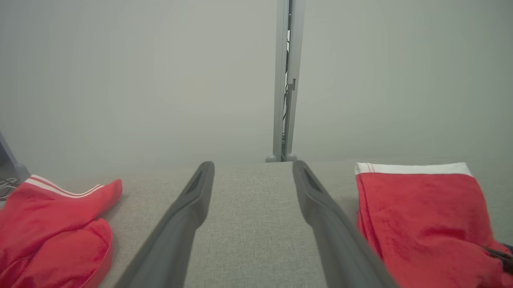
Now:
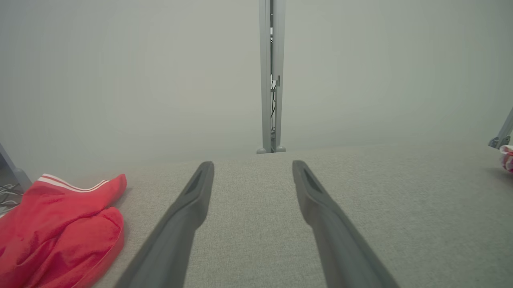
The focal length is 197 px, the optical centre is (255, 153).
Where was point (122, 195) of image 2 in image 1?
[115, 204]
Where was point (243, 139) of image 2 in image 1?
[252, 145]
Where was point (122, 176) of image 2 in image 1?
[118, 181]
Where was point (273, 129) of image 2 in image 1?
[283, 135]
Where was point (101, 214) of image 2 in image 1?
[89, 227]
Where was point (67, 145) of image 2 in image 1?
[70, 142]
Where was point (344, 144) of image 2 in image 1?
[359, 155]
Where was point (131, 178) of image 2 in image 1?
[129, 184]
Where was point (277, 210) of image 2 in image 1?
[292, 233]
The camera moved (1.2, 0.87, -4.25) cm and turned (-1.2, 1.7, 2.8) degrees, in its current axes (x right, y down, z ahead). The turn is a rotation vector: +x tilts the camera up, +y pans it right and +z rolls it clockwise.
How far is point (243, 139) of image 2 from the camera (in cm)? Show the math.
In image 1: (252, 145)
Lens distortion: small
Corrected for the turn = (252, 145) rotated by (1.2, -1.7, -2.8) degrees = (246, 141)
Parallax in x = 246 − 243 = 3 px, too small to triangulate
Depth ≈ 74.6 cm
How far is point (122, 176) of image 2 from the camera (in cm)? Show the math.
In image 1: (118, 181)
Lens distortion: small
Corrected for the turn = (118, 181) rotated by (1.2, -1.7, -2.8) degrees = (111, 184)
Parallax in x = 111 − 122 = -11 px
Pixels from centre = 111 − 255 = -144 px
Depth = (focal length × move right − pixels from centre × move ahead) / parallax = (197 × 1.2 − (-144) × (-4.25)) / (-11) = (236.4 − 612) / (-11) = -375.6 / (-11) = 34.1 cm
